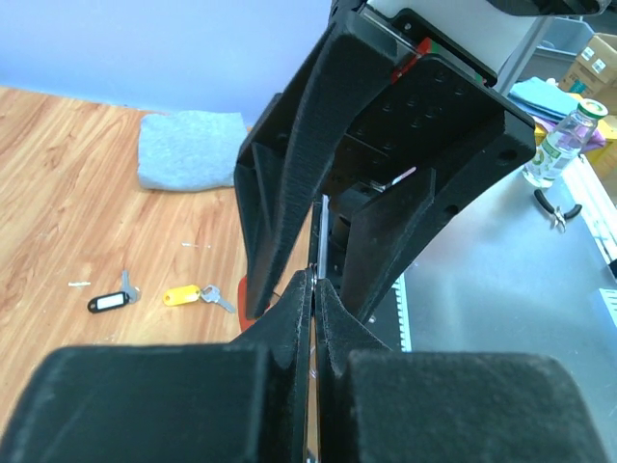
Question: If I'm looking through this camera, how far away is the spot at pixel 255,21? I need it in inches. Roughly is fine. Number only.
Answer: 25

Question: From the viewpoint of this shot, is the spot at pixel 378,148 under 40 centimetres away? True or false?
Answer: true

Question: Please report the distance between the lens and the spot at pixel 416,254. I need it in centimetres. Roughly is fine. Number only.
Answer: 17

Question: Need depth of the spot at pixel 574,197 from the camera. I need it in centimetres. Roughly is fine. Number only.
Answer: 75

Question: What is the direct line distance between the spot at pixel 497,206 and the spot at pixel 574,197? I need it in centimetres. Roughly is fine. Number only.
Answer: 19

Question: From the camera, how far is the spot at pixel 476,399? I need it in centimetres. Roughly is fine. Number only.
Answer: 3

